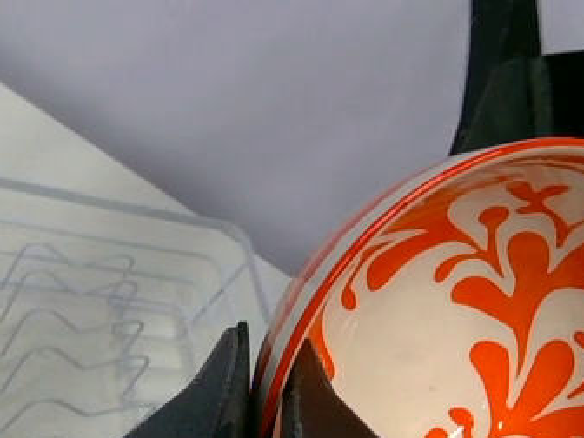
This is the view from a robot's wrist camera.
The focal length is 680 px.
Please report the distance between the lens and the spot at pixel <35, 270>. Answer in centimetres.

About 58.0 cm

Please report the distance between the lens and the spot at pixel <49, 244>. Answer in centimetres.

About 60.9 cm

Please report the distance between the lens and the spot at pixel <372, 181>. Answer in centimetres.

About 71.9 cm

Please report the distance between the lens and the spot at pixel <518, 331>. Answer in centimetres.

About 17.4 cm

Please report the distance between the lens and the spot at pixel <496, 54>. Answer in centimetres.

About 22.7 cm

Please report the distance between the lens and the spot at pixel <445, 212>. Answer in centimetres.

About 15.6 cm

